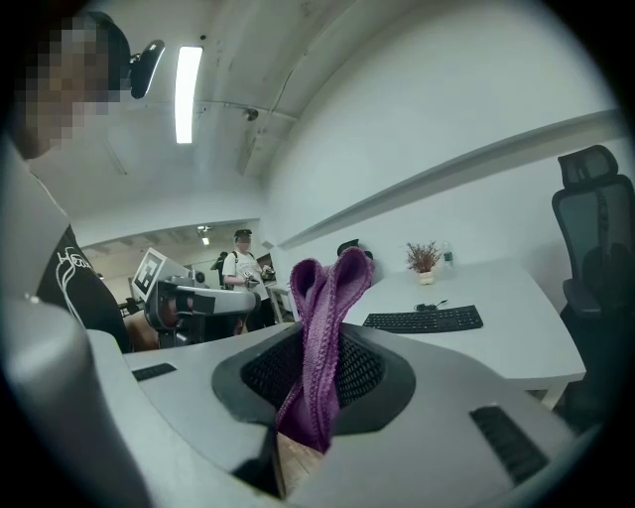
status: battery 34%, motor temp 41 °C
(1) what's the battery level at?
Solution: The battery is at 34%.
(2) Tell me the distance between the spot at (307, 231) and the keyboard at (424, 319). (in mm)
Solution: Straight-line distance, the spot at (307, 231) to the keyboard at (424, 319): 1852mm.
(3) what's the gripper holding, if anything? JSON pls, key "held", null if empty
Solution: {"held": "purple cloth"}
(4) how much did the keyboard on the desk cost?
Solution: Can't tell from a photo.
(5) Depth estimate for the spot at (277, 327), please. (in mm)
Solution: The spot at (277, 327) is at a depth of 92mm.
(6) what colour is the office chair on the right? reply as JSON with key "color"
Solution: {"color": "black"}
